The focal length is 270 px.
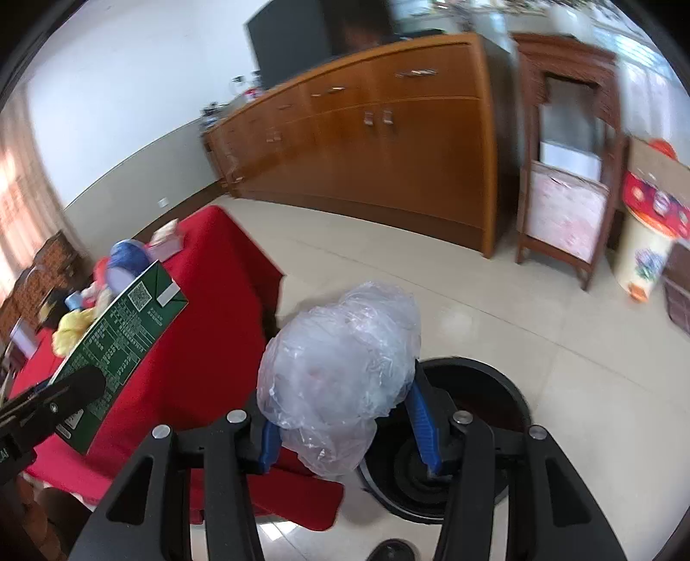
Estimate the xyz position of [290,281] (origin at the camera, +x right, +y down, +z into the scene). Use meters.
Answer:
(-0.227, -0.062, 1.047)

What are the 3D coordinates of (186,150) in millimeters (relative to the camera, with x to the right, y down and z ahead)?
(-1724, -1570, 2138)

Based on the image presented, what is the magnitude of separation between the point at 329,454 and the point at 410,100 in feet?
3.040

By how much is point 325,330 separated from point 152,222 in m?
3.094

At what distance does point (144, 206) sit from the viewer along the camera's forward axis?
2077 mm

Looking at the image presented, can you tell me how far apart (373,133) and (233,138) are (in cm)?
132.9

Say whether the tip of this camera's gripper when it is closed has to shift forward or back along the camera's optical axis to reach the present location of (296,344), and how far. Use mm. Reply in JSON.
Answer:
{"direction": "back", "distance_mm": 41}

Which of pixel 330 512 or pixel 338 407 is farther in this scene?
pixel 330 512

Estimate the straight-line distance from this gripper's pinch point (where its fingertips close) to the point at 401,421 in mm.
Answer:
361

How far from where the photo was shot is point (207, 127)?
2.025 metres

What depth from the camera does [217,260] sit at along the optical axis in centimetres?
43.2

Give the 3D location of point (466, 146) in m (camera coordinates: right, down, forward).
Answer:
(0.366, -0.456, 0.654)

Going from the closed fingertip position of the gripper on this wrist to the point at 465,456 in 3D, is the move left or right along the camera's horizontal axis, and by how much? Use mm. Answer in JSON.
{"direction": "right", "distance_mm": 32}

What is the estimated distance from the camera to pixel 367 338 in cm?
8.9

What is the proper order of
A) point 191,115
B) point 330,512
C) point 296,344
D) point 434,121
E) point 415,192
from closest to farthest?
1. point 296,344
2. point 330,512
3. point 434,121
4. point 415,192
5. point 191,115

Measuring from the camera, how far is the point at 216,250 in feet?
1.452

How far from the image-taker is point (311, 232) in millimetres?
1306

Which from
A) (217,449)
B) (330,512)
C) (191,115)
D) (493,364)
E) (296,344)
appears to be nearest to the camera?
(217,449)

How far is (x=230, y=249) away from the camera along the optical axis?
1.746 feet

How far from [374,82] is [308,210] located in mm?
927

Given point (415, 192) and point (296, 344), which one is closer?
point (296, 344)

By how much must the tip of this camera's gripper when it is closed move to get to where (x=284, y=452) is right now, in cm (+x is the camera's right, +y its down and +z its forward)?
(-7.9, 15.9, 15.7)

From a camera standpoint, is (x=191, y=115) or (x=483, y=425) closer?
(x=483, y=425)

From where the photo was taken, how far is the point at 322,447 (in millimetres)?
73

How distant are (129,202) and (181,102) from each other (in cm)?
120.7

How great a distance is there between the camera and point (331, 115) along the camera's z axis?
36.20 inches

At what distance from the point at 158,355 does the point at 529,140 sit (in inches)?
35.52
